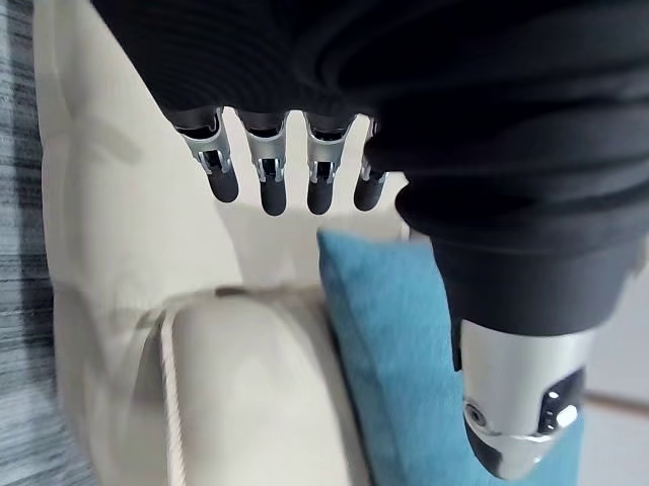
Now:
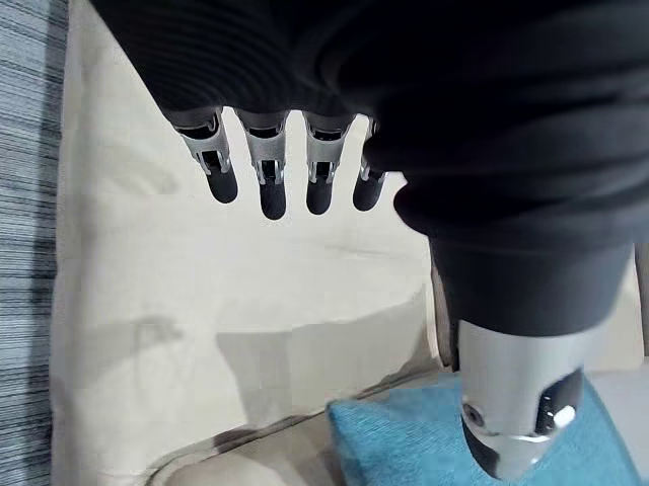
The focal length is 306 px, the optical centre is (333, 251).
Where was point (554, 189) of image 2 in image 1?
on the gripper
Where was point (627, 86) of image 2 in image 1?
on the gripper
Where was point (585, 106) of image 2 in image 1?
on the gripper
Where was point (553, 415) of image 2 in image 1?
on the gripper
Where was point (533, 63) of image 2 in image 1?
on the gripper
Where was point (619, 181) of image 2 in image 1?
on the gripper
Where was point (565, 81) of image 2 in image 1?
on the gripper
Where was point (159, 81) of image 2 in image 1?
on the gripper
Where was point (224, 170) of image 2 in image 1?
on the gripper
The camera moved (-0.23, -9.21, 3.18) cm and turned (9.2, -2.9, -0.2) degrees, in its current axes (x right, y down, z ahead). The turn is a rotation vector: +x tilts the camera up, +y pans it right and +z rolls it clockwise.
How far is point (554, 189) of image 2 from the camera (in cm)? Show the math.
Match in image 1: it moves with the camera, so can't triangulate
Depth ≈ 4.7 cm
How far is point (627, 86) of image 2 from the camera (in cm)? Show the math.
Match in image 1: it moves with the camera, so can't triangulate
Depth ≈ 4.2 cm
